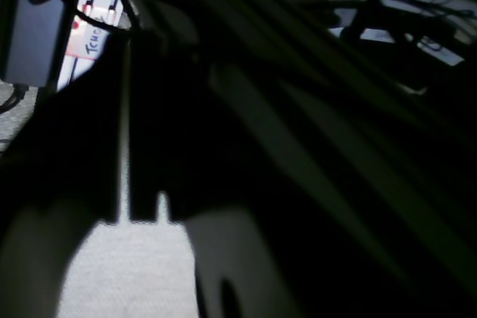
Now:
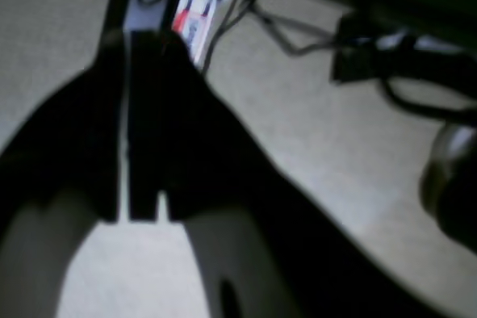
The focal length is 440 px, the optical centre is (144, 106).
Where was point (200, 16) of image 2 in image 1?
[107, 12]
